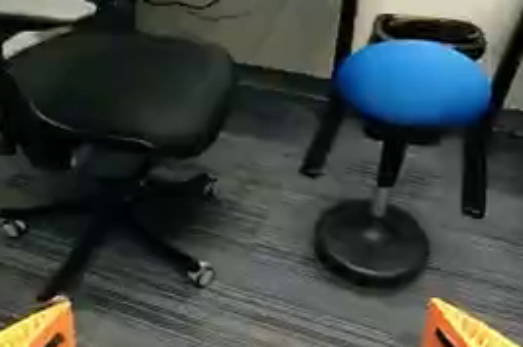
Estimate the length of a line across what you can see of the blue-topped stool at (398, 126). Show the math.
Real size ≈ 60.5 cm
Endpoints: (341, 274), (431, 41)
Apparent size = sqrt((431 - 341)^2 + (274 - 41)^2) = 250 px
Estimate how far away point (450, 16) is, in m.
1.749
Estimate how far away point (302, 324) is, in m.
1.179
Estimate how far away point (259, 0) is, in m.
1.948
